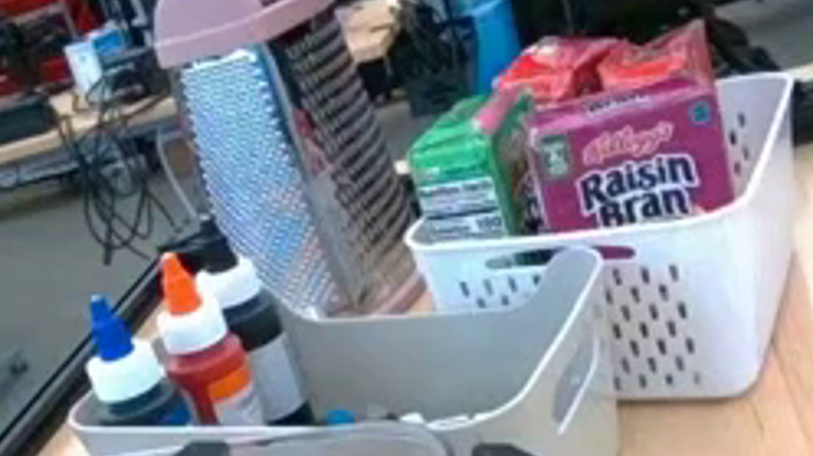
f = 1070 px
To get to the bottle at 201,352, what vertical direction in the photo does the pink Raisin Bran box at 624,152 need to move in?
down
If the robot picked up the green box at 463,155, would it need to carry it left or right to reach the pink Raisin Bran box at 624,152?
right
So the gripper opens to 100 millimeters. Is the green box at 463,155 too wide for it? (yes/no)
no
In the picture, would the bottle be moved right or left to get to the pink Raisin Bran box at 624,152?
right
